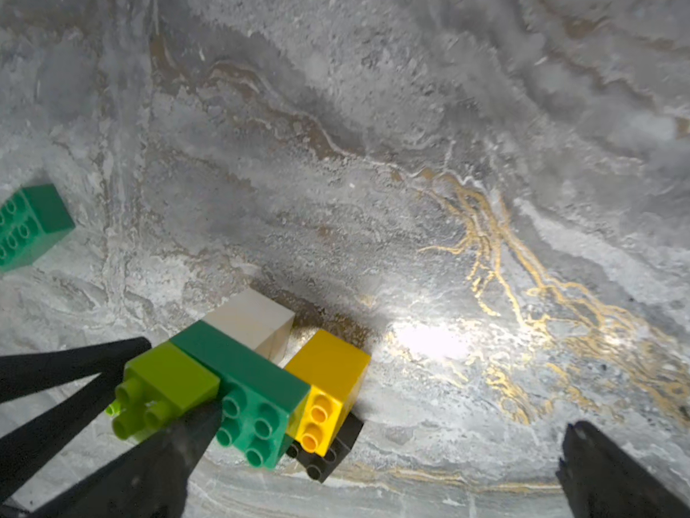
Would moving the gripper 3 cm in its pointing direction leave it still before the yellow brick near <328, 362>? Yes
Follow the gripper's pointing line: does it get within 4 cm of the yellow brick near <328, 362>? No
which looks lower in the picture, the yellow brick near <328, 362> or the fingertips The fingertips
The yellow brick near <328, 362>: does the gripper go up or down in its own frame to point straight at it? Down
